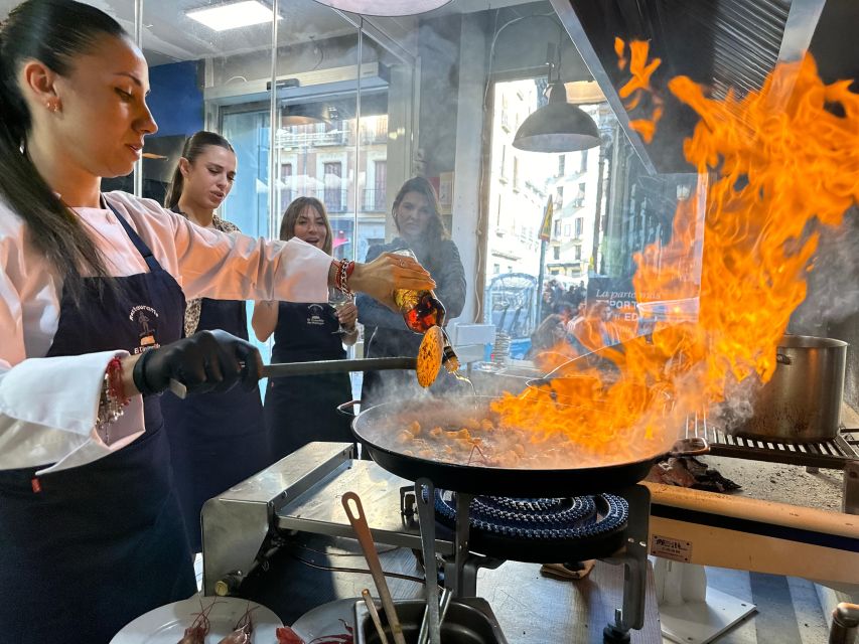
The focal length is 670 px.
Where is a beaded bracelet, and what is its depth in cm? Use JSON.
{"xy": [111, 399], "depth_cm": 89.6}
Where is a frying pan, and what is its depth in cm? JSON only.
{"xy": [491, 478], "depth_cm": 93.0}
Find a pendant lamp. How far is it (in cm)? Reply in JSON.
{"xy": [557, 126], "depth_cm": 300.7}
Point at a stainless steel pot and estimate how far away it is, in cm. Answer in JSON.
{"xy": [801, 392], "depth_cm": 150.8}
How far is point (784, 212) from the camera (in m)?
1.80
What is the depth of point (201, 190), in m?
2.23
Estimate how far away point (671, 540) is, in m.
1.36
